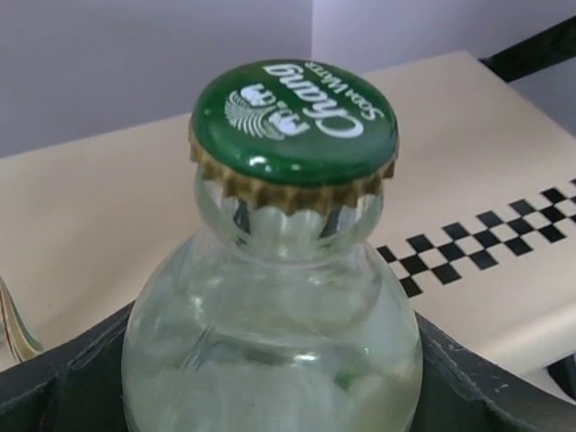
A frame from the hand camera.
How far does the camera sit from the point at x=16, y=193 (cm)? 31.2 centimetres
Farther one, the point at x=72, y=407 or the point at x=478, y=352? the point at x=478, y=352
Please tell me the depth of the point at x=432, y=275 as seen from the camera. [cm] 27.0 centimetres
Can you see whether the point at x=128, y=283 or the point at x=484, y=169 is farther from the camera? the point at x=484, y=169
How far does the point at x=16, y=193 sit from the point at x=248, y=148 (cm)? 28.3 centimetres
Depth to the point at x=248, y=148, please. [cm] 7.6 centimetres
